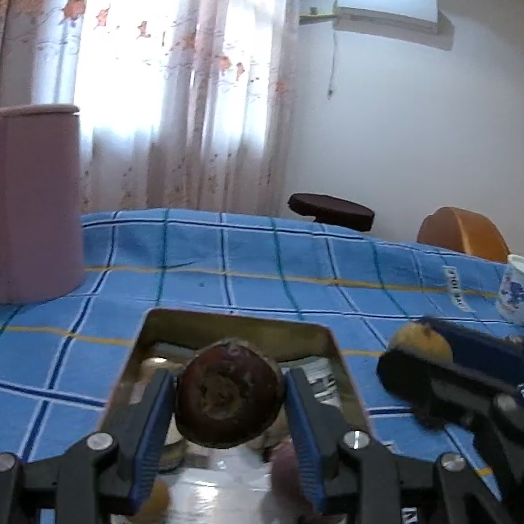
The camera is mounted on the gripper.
Would a gripper entering from the right border of the photo reach the blue checked cloth at (182, 259) sooner than one entering from the left border?

no

For a time-of-flight sensor at the lens, would the dark purple-brown round fruit at (228, 393) or the pink kettle at (14, 204) return its echo earlier? Answer the pink kettle at (14, 204) or the dark purple-brown round fruit at (228, 393).

the dark purple-brown round fruit

Answer false or true: the pink kettle at (14, 204) is to the right of the dark purple-brown round fruit at (228, 393).

false

To drag the pink kettle at (14, 204) away from the dark purple-brown round fruit at (228, 393), should I pull it rightward in the picture?

no

If pixel size alone were used to judge real size, would that method underestimate or overestimate the dark purple-brown round fruit at (228, 393) relative to the pink kettle at (14, 204)?

overestimate

Sweeping a ruler's edge top-to-bottom across the picture, which object does it meet first, the pink kettle at (14, 204) or the dark purple-brown round fruit at (228, 393)?

the pink kettle

